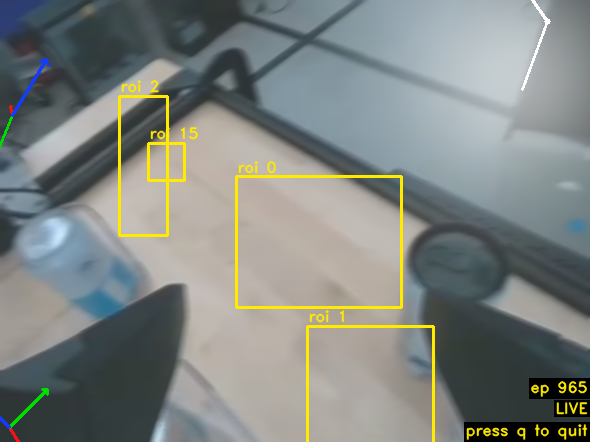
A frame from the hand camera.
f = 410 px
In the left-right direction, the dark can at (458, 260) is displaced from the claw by 9.8 cm right.
